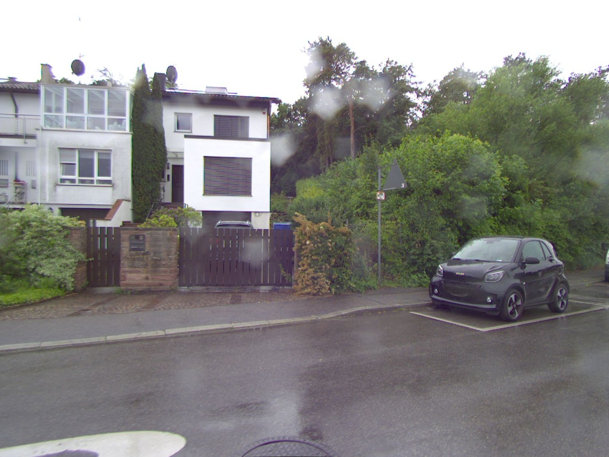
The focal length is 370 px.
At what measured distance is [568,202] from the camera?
1653 cm

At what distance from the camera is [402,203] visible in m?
11.5

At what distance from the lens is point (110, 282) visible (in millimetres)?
8899

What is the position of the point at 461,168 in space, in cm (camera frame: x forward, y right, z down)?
(1239, 513, -189)

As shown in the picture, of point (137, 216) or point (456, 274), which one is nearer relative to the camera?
point (456, 274)

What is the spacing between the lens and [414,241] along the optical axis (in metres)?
10.9

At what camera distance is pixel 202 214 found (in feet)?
58.8

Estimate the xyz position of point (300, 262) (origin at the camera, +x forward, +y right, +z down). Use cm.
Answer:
(867, -9, 75)

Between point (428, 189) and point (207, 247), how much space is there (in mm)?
6561

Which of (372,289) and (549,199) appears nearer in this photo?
(372,289)

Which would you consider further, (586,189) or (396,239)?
(586,189)

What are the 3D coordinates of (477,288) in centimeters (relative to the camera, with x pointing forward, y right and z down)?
(727, 332, 111)

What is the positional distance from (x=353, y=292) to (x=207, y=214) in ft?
36.5

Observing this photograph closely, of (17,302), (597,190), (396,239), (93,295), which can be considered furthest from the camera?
(597,190)

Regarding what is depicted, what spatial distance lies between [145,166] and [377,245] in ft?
40.2

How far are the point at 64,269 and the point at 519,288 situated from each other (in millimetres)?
9370

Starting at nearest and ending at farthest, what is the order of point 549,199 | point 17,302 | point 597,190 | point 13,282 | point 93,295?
point 17,302
point 13,282
point 93,295
point 549,199
point 597,190

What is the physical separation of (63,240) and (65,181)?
33.3 feet

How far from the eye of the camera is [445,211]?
12.0 meters

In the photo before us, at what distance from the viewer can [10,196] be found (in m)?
18.9

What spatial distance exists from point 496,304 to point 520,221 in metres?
9.72

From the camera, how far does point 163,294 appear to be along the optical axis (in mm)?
8732

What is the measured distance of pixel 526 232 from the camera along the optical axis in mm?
14912
